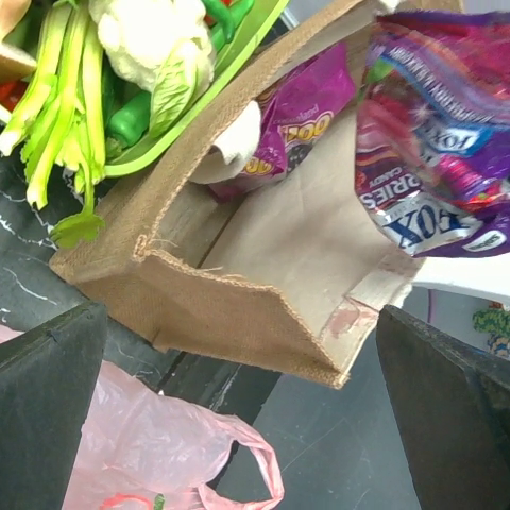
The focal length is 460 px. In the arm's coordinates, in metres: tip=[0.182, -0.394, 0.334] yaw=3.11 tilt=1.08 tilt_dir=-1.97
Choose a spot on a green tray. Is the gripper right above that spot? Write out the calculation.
Green tray: pixel (143, 153)
Going straight down, the gripper lands at: (44, 304)
Offset right in the image ≈ 0.056 m
Offset up in the image ≈ 0.125 m
Image right, in the arm's axes = (cos(yaw), sin(yaw)) = (cos(3.11), sin(3.11)) = (-1.000, 0.032)
Image up, in the arm's axes = (-sin(yaw), cos(yaw)) = (-0.032, -1.000)
Move = offset right * image right + offset up * image up = 0.056 * (-1.000, 0.032) + 0.125 * (-0.032, -1.000) = (-0.060, -0.123) m
Goal = tip + move = (0.182, -0.394) + (-0.060, -0.123) = (0.122, -0.517) m
Length of the move = sqrt((-0.060)^2 + (-0.123)^2) = 0.137 m
Lined up (within 0.02 m)? 0.137 >= 0.02, so no
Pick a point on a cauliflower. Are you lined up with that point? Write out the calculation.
Cauliflower: pixel (150, 29)
Going straight down, the gripper lands at: (44, 304)
Offset right in the image ≈ 0.046 m
Offset up in the image ≈ 0.214 m
Image right, in the arm's axes = (cos(yaw), sin(yaw)) = (cos(3.11), sin(3.11)) = (-1.000, 0.032)
Image up, in the arm's axes = (-sin(yaw), cos(yaw)) = (-0.032, -1.000)
Move = offset right * image right + offset up * image up = 0.046 * (-1.000, 0.032) + 0.214 * (-0.032, -1.000) = (-0.053, -0.213) m
Goal = tip + move = (0.182, -0.394) + (-0.053, -0.213) = (0.129, -0.607) m
Length of the move = sqrt((-0.053)^2 + (-0.213)^2) = 0.219 m
Lined up (within 0.02 m)? 0.219 >= 0.02, so no
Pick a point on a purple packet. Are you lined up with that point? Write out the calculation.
Purple packet: pixel (309, 95)
Going straight down, the gripper lands at: (44, 304)
Offset right in the image ≈ 0.177 m
Offset up in the image ≈ 0.181 m
Image right, in the arm's axes = (cos(yaw), sin(yaw)) = (cos(3.11), sin(3.11)) = (-1.000, 0.032)
Image up, in the arm's axes = (-sin(yaw), cos(yaw)) = (-0.032, -1.000)
Move = offset right * image right + offset up * image up = 0.177 * (-1.000, 0.032) + 0.181 * (-0.032, -1.000) = (-0.183, -0.175) m
Goal = tip + move = (0.182, -0.394) + (-0.183, -0.175) = (-0.001, -0.569) m
Length of the move = sqrt((-0.183)^2 + (-0.175)^2) = 0.253 m
Lined up (within 0.02 m)? 0.253 >= 0.02, so no
